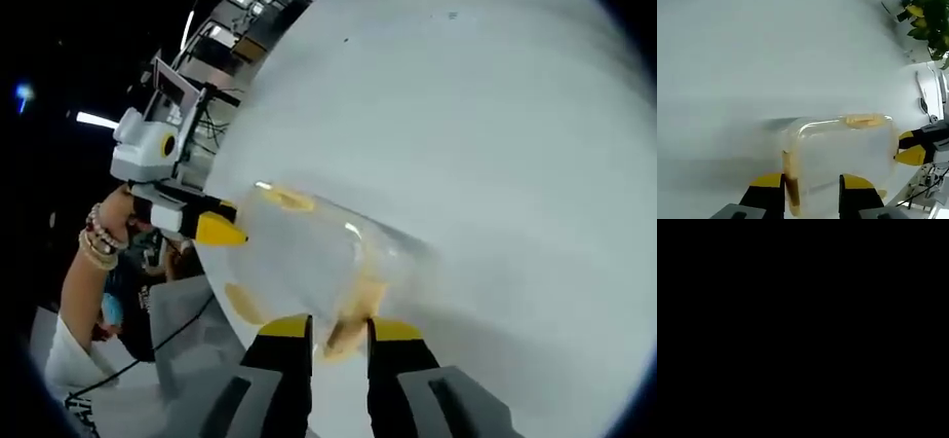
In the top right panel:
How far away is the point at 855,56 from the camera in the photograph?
245 millimetres

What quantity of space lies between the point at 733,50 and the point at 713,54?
28 millimetres

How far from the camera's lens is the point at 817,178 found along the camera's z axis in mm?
172

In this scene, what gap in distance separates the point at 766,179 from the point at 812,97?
0.422 ft

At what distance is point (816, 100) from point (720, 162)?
0.151 m

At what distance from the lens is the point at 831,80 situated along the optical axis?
0.211 metres

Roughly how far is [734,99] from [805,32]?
0.488ft

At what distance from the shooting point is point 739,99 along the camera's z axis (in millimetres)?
152

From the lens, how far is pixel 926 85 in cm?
49.3

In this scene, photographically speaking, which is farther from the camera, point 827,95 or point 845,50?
point 845,50

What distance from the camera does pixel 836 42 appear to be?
0.226 m

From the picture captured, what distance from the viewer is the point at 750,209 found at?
5.6 centimetres

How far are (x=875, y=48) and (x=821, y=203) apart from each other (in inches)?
13.75

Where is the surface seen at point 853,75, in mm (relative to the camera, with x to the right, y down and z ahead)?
(91, -62, 235)

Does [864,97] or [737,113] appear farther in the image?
[864,97]

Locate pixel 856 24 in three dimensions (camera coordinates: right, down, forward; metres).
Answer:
(0.123, -0.203, 0.266)

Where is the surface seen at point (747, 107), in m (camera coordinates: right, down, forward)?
(-0.066, -0.003, 0.155)

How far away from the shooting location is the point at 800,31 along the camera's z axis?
0.647 ft

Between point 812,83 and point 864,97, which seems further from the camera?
point 864,97

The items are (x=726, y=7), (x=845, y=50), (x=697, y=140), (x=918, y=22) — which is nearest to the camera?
(x=697, y=140)

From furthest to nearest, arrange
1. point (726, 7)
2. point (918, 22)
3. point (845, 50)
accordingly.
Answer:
point (918, 22) > point (845, 50) > point (726, 7)

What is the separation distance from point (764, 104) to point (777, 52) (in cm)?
7.3

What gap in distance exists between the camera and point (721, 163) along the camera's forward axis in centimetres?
13.4
